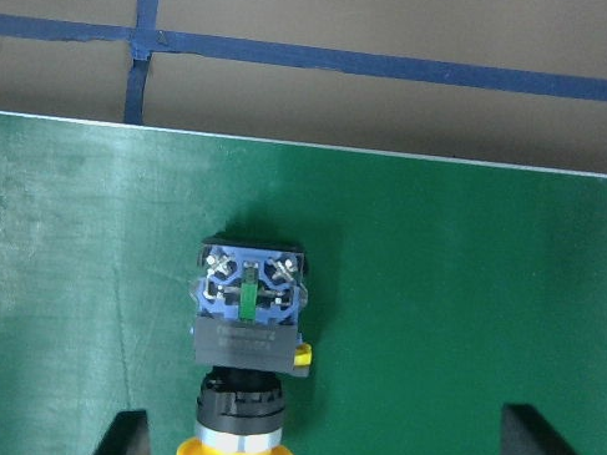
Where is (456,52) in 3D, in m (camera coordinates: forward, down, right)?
(0.271, -0.081, 0.071)

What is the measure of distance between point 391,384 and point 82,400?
4.48 inches

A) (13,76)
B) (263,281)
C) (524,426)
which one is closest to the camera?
(524,426)

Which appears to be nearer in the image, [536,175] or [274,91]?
[536,175]

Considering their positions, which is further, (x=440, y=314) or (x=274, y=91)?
(x=274, y=91)

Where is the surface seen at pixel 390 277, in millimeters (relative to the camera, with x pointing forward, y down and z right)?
(210, 18, 31)

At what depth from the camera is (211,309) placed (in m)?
0.20

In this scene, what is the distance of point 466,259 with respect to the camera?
0.21 metres

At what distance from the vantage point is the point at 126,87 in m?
0.27

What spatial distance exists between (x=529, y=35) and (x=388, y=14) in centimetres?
6.6

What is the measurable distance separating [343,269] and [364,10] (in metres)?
0.13

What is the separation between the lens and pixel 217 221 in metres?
0.21

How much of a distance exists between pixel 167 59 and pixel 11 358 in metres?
0.15

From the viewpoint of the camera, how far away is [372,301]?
211 millimetres

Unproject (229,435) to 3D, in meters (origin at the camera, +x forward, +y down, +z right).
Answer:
(0.194, 0.069, -0.025)

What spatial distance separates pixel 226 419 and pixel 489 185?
122mm

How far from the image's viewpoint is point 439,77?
10.71 inches

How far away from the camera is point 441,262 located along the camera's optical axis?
0.21 m

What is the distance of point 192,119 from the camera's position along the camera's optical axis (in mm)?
273

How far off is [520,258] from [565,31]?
0.13m

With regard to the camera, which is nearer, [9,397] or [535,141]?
[9,397]

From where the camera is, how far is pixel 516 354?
213 mm

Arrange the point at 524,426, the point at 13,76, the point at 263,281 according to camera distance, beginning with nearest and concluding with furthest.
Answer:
the point at 524,426
the point at 263,281
the point at 13,76
